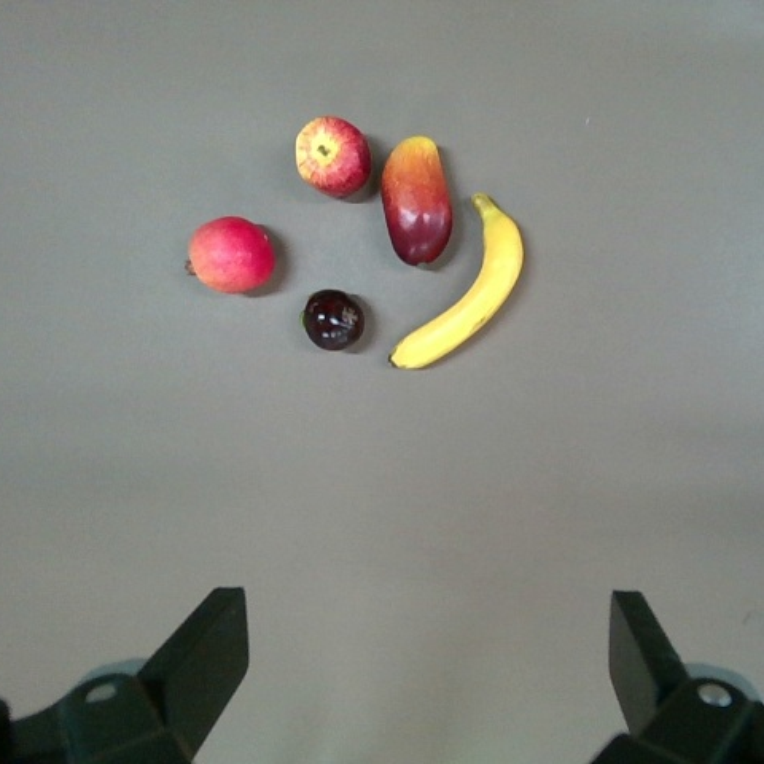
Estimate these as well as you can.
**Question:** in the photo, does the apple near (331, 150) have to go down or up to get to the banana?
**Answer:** down

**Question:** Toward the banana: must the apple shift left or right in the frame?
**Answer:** right

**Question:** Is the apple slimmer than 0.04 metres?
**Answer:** no

